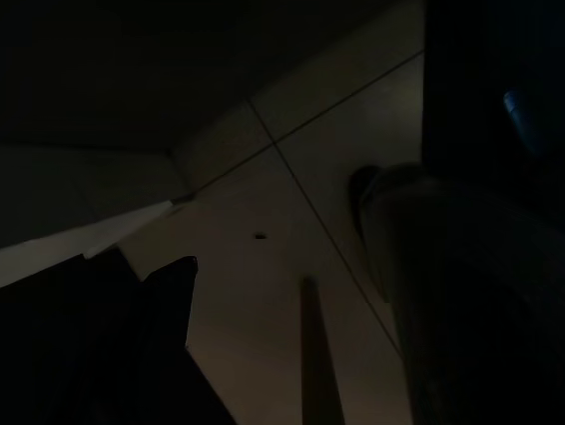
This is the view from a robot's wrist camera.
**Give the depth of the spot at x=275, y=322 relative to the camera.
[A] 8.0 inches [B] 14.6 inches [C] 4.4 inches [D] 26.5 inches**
[D]

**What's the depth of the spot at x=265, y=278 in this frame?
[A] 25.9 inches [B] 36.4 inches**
[A]

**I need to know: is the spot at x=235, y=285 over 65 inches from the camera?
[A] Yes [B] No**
[B]

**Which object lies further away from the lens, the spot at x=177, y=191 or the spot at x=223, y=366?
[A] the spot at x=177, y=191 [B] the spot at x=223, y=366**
[B]

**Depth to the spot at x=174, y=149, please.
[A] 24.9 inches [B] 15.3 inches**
[A]

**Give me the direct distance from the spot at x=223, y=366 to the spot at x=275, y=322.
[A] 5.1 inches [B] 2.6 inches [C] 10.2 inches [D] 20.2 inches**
[A]

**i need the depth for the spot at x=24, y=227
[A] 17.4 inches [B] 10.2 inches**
[B]

